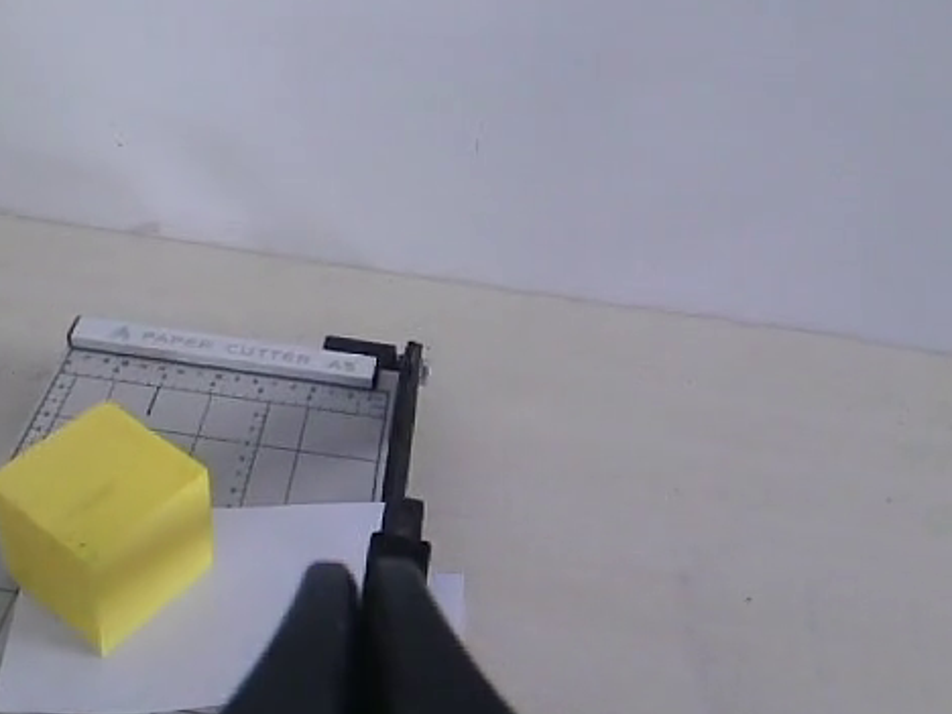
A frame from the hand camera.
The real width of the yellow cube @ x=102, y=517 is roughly 8.9 centimeters.
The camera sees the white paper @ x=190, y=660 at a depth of 39.9 centimeters.
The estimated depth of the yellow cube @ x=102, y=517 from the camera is 37.5 centimeters.
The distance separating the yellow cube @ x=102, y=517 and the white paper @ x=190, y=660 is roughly 7.1 centimeters.
